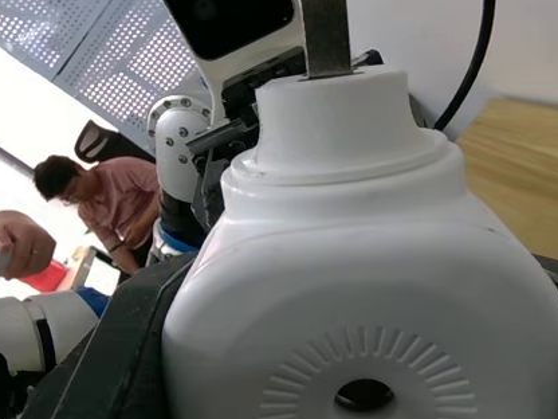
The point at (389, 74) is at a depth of 69 mm.
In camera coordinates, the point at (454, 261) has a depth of 64 mm.
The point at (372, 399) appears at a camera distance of 74 mm.
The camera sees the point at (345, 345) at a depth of 68 mm.
